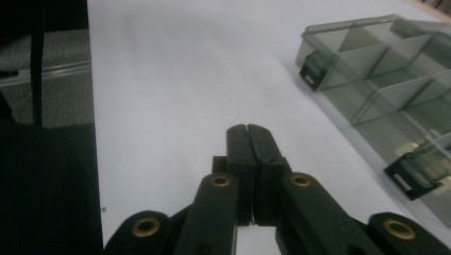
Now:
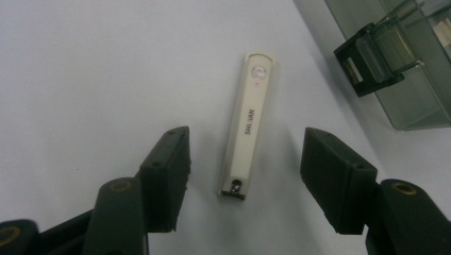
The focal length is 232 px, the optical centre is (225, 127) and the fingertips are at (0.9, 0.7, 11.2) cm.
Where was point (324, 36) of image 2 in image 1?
[372, 161]
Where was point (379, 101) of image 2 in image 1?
[426, 206]
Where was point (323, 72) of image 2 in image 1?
[379, 183]
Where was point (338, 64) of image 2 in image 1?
[388, 177]
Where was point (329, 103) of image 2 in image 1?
[389, 204]
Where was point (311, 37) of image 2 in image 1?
[364, 161]
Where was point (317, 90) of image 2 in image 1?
[378, 195]
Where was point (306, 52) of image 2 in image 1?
[364, 171]
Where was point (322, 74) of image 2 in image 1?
[379, 185]
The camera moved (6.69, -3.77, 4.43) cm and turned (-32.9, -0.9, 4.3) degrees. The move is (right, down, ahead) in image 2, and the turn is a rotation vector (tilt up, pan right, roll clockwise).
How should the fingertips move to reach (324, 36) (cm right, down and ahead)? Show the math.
Match in image 1: (372, 161)
Lens distortion: small
Without the rotation = (372, 161) rotated by (32.9, 0.9, -4.3) degrees = (390, 7)
Disparity in x = 390 - 324 = 66 px
Pixels from centre = 390 - 225 = 165 px
Depth = (focal length * move right - pixels from centre * move ahead) / disparity = (232 * 6.69 - 165 * 4.43) / 66 = (1552.08 - 730.95) / 66 = 821.13 / 66 = 12.4 cm
Right of the camera = (x - centre x) * depth / focal length = (324 - 225) * 12.4 / 232 = 5.3 cm
Down from the camera = (y - centre y) * depth / focal length = (36 - 127) * 12.4 / 232 = -4.9 cm
From the fingertips = (right, down, depth) - fingertips = (5.3, -4.9, 12.4) - (0.9, 0.7, 11.2) = (4.4, -5.6, 1.2) cm
Would the fingertips close on that exact spot? no
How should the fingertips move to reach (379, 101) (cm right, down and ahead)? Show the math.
Match in image 1: (426, 206)
Lens distortion: small
Without the rotation = (426, 206) rotated by (32.9, 0.9, -4.3) degrees = (431, 53)
Disparity in x = 431 - 379 = 52 px
Pixels from centre = 431 - 225 = 206 px
Depth = (focal length * move right - pixels from centre * move ahead) / disparity = (232 * 6.69 - 206 * 4.43) / 52 = (1552.08 - 912.58) / 52 = 639.5 / 52 = 12.3 cm
Right of the camera = (x - centre x) * depth / focal length = (379 - 225) * 12.3 / 232 = 8.2 cm
Down from the camera = (y - centre y) * depth / focal length = (101 - 127) * 12.3 / 232 = -1.4 cm
From the fingertips = (right, down, depth) - fingertips = (8.2, -1.4, 12.3) - (0.9, 0.7, 11.2) = (7.3, -2.1, 1.1) cm
Would the fingertips close on that exact spot? no
